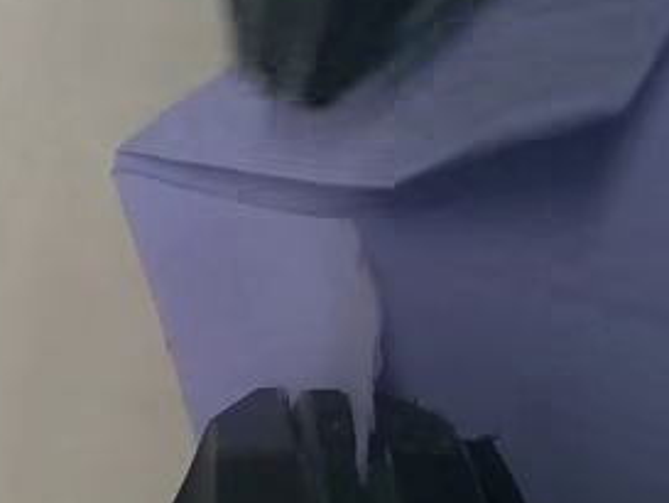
Let me know the depth of the surface at [243, 187].
A) 0.24 meters B) 0.08 meters C) 0.17 meters D) 0.11 meters
Answer:
D) 0.11 meters
If you stretched a string from the surface at [295, 278] straight to the surface at [175, 244], how long would it be?
A) 0.06 meters B) 0.04 meters C) 0.12 meters D) 0.02 meters
Answer:
D) 0.02 meters
Guess how far the surface at [175, 244] is from the lens.
A) 0.05 meters B) 0.03 meters C) 0.07 meters D) 0.12 meters
Answer:
D) 0.12 meters
Depth to the surface at [258, 57], please.
A) 0.19 meters B) 0.05 meters C) 0.09 meters D) 0.39 meters
Answer:
C) 0.09 meters
Measure how far the surface at [47, 376] and the surface at [243, 187] are from each other.
A) 0.04 meters B) 0.02 meters
Answer:
A) 0.04 meters
